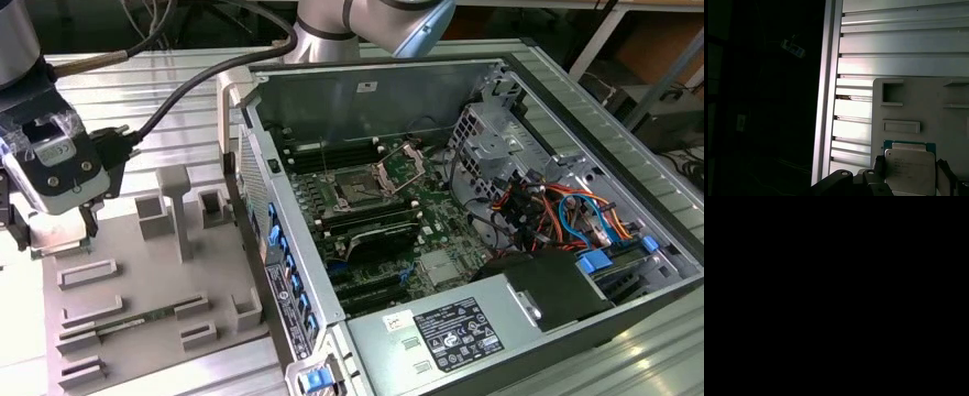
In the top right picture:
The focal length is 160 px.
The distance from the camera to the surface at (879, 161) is sixteen centimetres.
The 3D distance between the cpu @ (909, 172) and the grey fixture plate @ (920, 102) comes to twelve centimetres.
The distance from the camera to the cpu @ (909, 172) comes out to fifteen centimetres.
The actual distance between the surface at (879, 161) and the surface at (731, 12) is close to one hundred eighty-one centimetres.
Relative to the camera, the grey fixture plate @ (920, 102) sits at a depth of twenty-three centimetres.
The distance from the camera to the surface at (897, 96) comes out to twenty-four centimetres.
